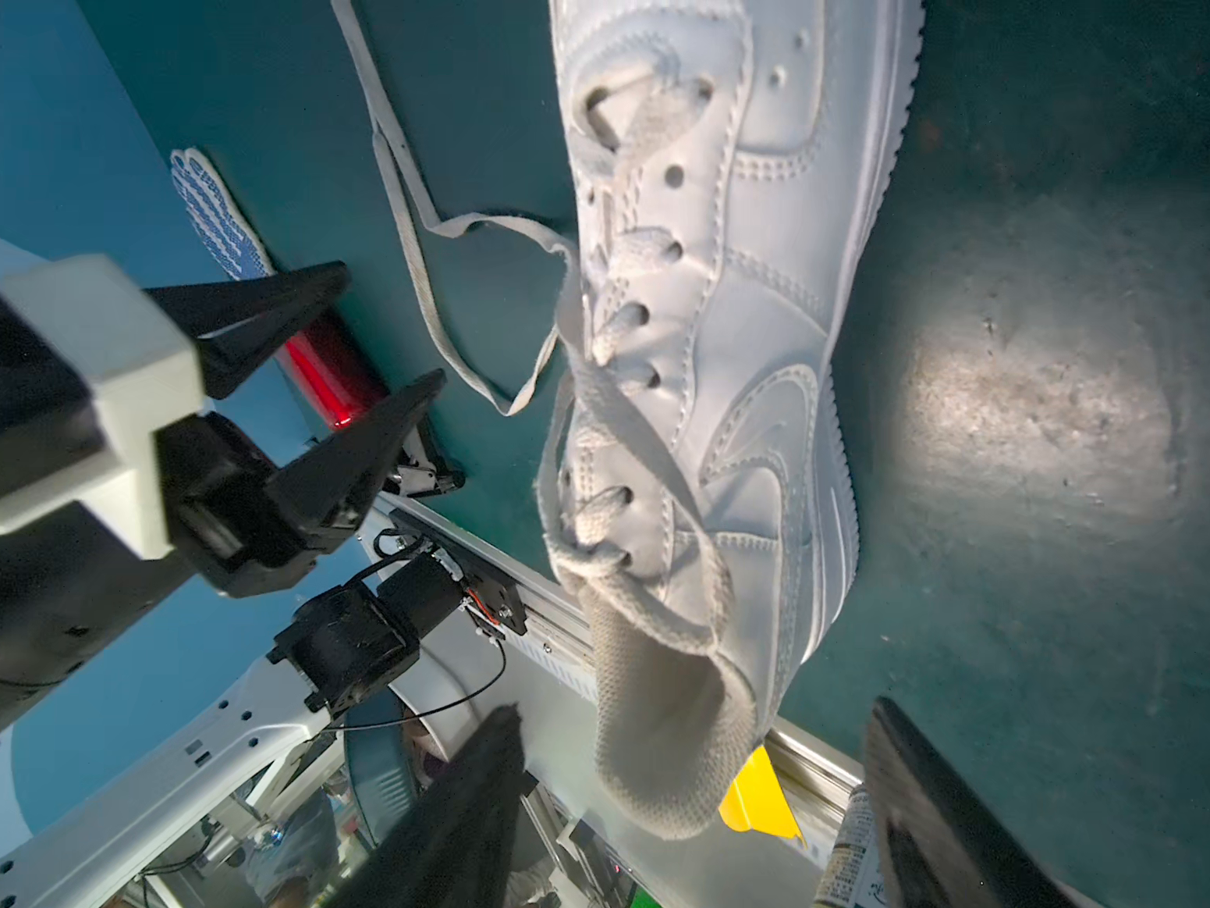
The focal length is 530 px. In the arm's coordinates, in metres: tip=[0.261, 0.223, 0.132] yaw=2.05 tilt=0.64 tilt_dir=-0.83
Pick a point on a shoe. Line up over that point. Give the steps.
Shoe: pixel (732, 108)
Going straight down, the gripper lands at: (892, 404)
Error right in the image ≈ -0.027 m
Error up in the image ≈ 0.085 m
Image right, in the arm's axes = (cos(yaw), sin(yaw)) = (cos(2.05), sin(2.05)) = (-0.461, 0.887)
Image up, in the arm's axes = (-sin(yaw), cos(yaw)) = (-0.887, -0.461)
Move = error right × image right + error up × image up = -0.027 × (-0.461, 0.887) + 0.085 × (-0.887, -0.461) = (-0.063, -0.063) m
Target = tip + move = (0.261, 0.223) + (-0.063, -0.063) = (0.198, 0.160) m
Distance to move = √((-0.063)² + (-0.063)²) = 0.089 m
Lined up to begin with (within 0.02 m)? 0.089 ≥ 0.02, so no
